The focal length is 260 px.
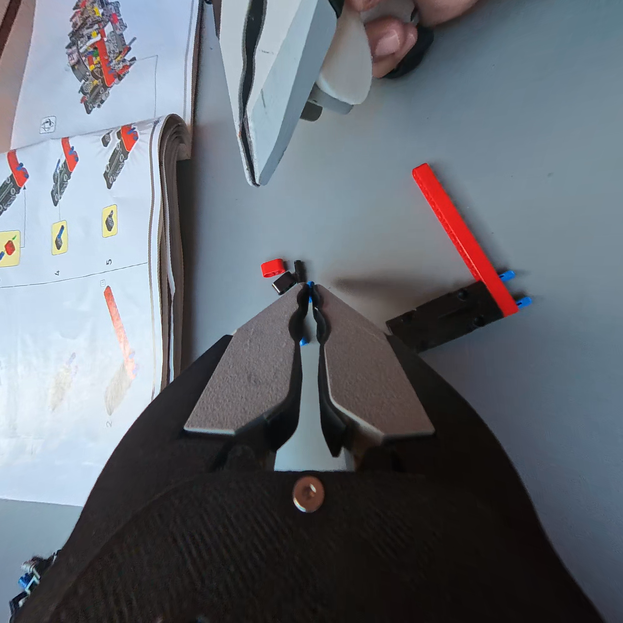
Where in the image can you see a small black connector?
(282, 286)

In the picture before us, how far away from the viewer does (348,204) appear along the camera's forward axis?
174mm

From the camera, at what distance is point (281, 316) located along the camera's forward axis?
105 millimetres

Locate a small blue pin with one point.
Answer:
[311, 285]

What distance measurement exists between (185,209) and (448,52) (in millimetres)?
214

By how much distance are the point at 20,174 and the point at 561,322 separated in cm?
39.3

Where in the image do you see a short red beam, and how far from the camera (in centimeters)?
[272, 268], 17.1 centimeters

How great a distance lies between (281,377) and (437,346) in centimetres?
10.7

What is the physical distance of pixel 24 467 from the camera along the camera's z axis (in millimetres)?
190

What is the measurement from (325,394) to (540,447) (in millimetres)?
133

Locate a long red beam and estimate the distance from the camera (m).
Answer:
(461, 236), 0.149 m

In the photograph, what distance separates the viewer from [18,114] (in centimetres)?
25.2

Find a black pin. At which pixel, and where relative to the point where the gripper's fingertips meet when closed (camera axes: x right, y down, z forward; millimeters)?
(299, 269), offset (-8, -12, 17)

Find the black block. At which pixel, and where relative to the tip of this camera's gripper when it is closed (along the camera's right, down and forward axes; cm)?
(445, 317), offset (7.4, 1.8, -0.8)

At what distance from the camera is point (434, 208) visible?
16.0 cm

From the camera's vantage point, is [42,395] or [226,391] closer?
[226,391]

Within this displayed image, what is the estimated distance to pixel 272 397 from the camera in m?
0.07

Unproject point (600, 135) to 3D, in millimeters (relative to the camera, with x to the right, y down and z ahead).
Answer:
(164, -100, 149)

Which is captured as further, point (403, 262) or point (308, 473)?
point (403, 262)

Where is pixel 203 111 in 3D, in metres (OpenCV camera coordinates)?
(-0.087, -0.163, 0.213)

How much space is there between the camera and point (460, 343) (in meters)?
0.15

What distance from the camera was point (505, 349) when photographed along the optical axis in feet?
0.47

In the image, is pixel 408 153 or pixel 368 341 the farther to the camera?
pixel 408 153
